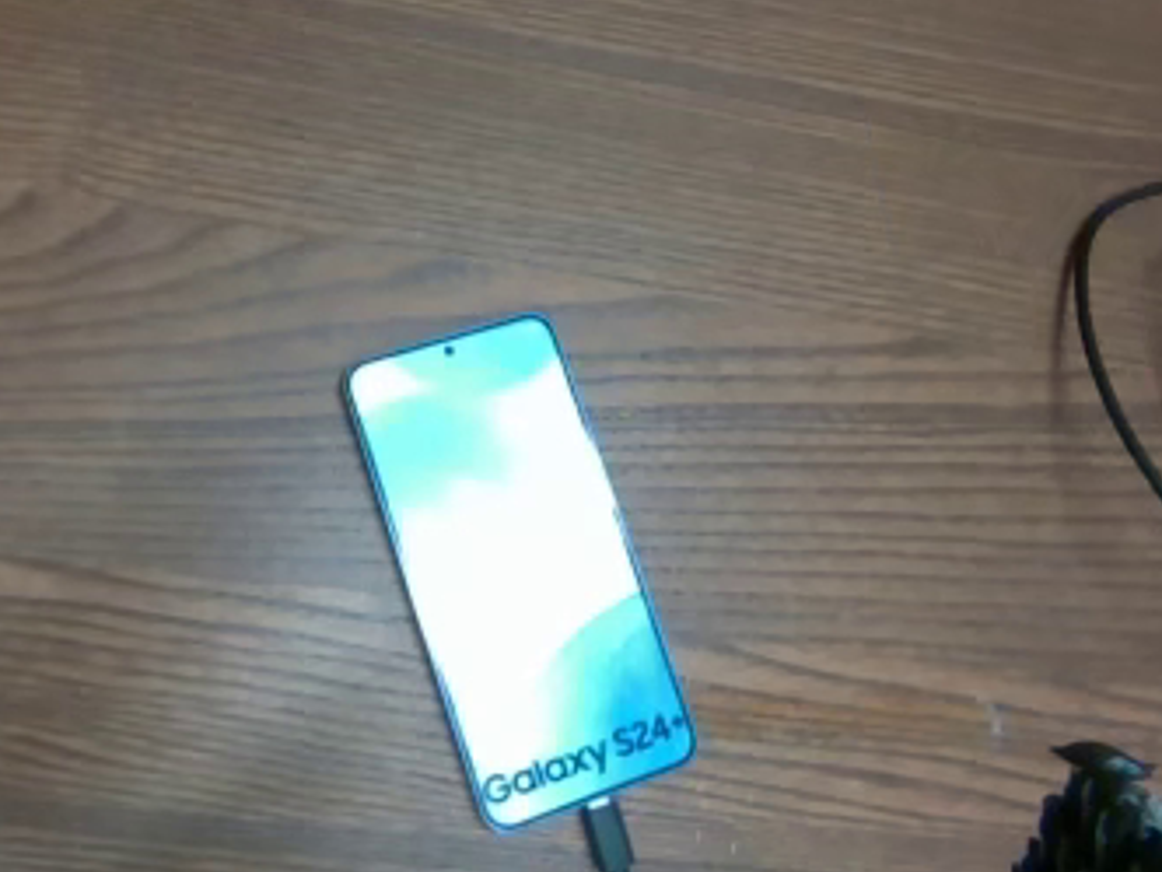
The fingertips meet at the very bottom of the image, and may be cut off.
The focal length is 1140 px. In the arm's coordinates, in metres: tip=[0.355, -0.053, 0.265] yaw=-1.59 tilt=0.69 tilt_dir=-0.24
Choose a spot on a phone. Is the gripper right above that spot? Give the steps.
Phone: at (523, 572)
Going straight down, the gripper lands at: (257, 730)
Gap right in the image ~ 0.084 m
Gap up in the image ~ 0.052 m
Image right, in the arm's axes = (cos(yaw), sin(yaw)) = (cos(-1.59), sin(-1.59)) = (-0.019, -1.000)
Image up, in the arm's axes = (-sin(yaw), cos(yaw)) = (1.000, -0.019)
Move = gap right * image right + gap up * image up = 0.084 * (-0.019, -1.000) + 0.052 * (1.000, -0.019) = (0.050, -0.085) m
Goal = tip + move = (0.355, -0.053) + (0.050, -0.085) = (0.405, -0.138) m
Distance to move = sqrt(0.050**2 + (-0.085)**2) = 0.099 m
Lined up (within 0.02 m)? 0.099 >= 0.02, so no
